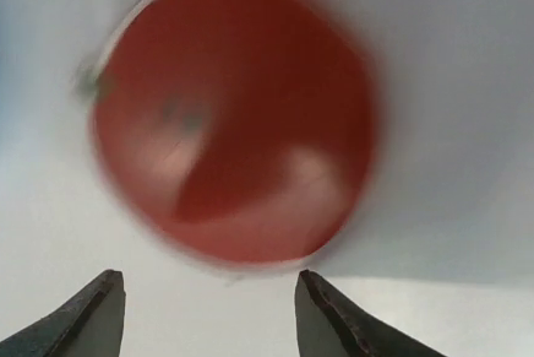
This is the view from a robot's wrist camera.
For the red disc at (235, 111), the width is 0.072 m.
